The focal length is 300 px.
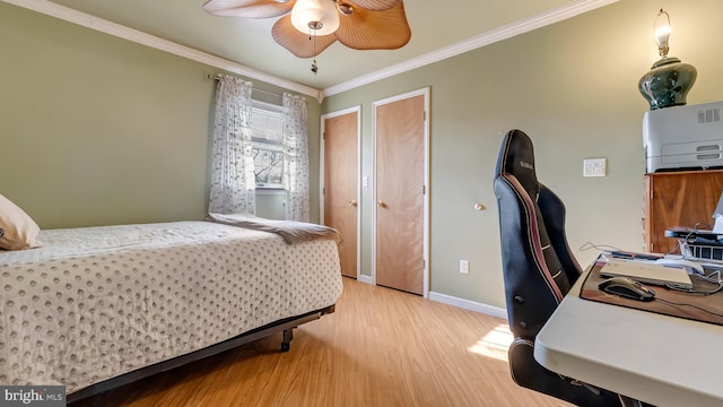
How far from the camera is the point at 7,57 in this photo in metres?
2.12

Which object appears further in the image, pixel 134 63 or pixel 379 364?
pixel 134 63

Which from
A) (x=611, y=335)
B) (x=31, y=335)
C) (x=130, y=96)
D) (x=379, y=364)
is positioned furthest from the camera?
(x=130, y=96)

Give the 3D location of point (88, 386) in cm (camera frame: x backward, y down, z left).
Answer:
(-124, 75, 112)

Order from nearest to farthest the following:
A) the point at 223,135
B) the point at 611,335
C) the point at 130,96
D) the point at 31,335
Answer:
the point at 611,335
the point at 31,335
the point at 130,96
the point at 223,135

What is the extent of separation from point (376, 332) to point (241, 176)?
2063 millimetres

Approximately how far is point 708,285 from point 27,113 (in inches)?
147

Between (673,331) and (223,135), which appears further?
(223,135)

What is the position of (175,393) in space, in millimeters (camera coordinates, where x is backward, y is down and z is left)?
(-1565, 986, 962)

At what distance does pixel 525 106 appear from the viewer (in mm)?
2439

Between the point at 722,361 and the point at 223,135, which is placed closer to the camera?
the point at 722,361

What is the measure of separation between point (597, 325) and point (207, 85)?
11.5 ft

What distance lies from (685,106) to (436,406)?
1.88 meters

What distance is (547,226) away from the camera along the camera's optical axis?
4.28ft

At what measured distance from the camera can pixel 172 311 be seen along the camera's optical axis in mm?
1455

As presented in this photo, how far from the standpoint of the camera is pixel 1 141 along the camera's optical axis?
212 cm

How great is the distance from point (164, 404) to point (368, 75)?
3.35 meters

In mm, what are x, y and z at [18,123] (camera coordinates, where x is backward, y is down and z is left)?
(-2176, -573, 2467)

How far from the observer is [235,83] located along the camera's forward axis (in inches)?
125

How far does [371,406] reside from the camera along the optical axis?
4.86 ft

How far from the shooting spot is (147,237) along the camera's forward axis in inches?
69.4

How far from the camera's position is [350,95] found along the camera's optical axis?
3.76 meters

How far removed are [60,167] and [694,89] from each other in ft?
14.4
